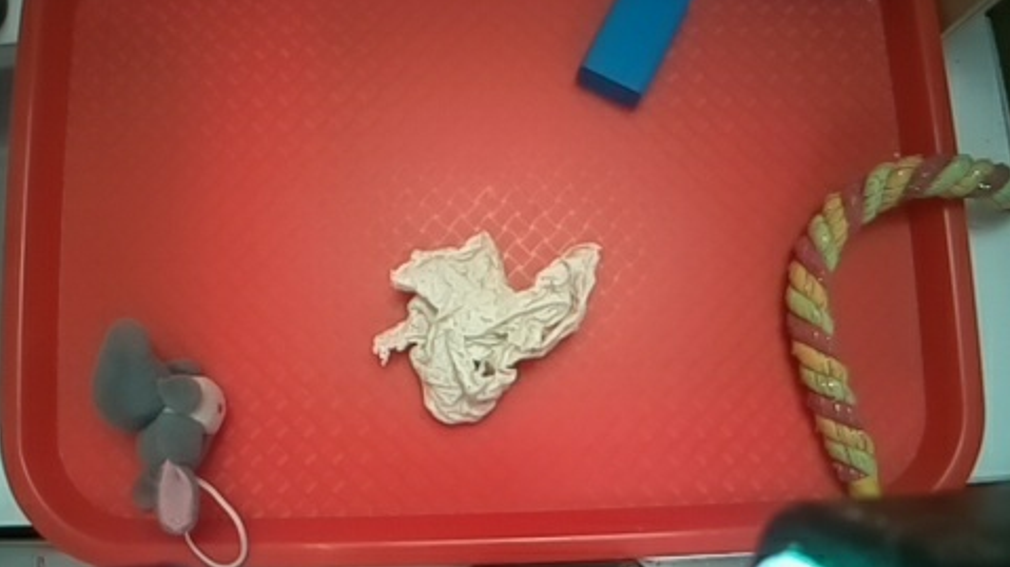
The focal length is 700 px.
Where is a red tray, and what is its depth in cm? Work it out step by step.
Pixel: (287, 57)
Endpoints: (7, 218), (808, 218)
Size in pixels = 808 - 7 = 801 px
Real size ~ 35.0 cm
Distance = focal length * real size / size in pixels = 700 * 35.0 / 801 = 30.6 cm
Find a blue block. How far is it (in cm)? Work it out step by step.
Pixel: (637, 32)
Endpoints: (606, 17), (668, 48)
Size in pixels = sqrt((668 - 606)**2 + (48 - 17)**2) = 69 px
Real size ~ 3.0 cm
Distance = focal length * real size / size in pixels = 700 * 3.0 / 69 = 30.4 cm
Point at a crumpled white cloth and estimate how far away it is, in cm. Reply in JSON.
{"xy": [483, 325], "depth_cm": 27.5}
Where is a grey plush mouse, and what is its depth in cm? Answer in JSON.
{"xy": [154, 416], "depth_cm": 27.9}
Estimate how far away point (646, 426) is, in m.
0.298
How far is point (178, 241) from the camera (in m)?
0.298
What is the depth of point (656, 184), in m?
0.306
